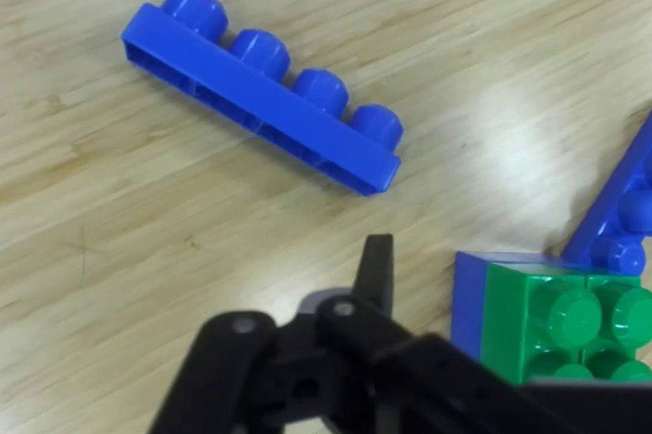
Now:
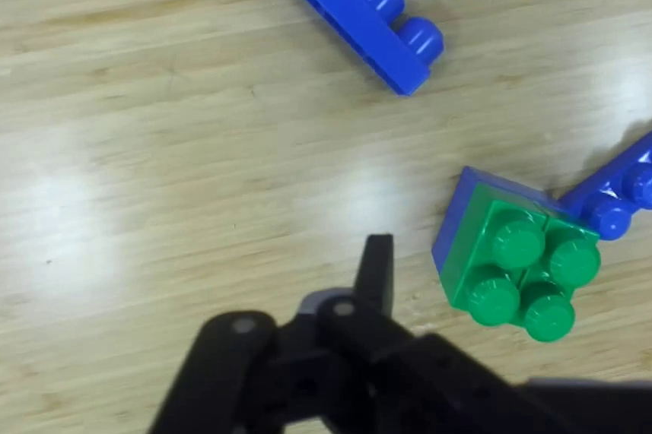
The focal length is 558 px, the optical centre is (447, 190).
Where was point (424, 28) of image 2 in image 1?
[377, 114]
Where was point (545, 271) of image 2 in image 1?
[607, 338]
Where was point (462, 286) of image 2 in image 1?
hidden
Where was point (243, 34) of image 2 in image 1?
[164, 180]
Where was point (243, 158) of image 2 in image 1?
hidden
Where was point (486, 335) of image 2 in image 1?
hidden
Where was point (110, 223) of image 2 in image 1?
out of view
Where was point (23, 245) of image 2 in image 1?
out of view
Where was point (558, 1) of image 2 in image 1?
[496, 55]
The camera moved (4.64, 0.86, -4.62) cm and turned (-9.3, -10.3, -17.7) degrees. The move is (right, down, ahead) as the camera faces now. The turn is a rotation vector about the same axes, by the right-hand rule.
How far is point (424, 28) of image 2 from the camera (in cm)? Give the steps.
Match in image 1: (377, 114)
Lens distortion: small
Corrected for the turn = (377, 114) rotated by (9.3, 10.3, 17.7) degrees = (517, 17)
Parallax in x = 517 - 424 = 93 px
Pixels from centre = 517 - 447 = 70 px
Depth = (focal length · move right - pixels from centre · move ahead) / parallax = (558 · 4.64 - 70 · (-4.62)) / 93 = (2589.12 - (-323.4)) / 93 = 2912.52 / 93 = 31.3 cm
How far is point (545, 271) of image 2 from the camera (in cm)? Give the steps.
Match in image 1: (607, 338)
Lens distortion: small
Corrected for the turn = (607, 338) rotated by (9.3, 10.3, 17.7) degrees = (671, 309)
Parallax in x = 671 - 545 = 126 px
Pixels from centre = 671 - 447 = 224 px
Depth = (focal length · move right - pixels from centre · move ahead) / parallax = (558 · 4.64 - 224 · (-4.62)) / 126 = (2589.12 - (-1034.88)) / 126 = 3624 / 126 = 28.8 cm
